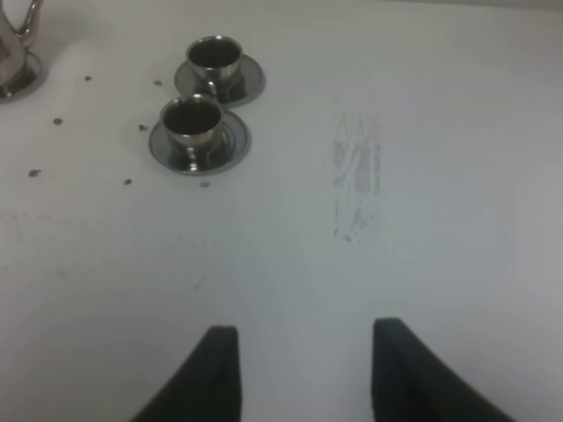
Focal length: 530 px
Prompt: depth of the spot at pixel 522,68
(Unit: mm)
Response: 603

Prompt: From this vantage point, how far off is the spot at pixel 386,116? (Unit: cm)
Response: 55.4

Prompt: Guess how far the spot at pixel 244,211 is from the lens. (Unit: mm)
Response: 474

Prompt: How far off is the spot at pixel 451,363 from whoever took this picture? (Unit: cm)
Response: 38.5

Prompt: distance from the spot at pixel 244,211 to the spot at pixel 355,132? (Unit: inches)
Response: 5.8

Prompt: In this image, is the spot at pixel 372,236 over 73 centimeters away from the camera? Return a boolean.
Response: false

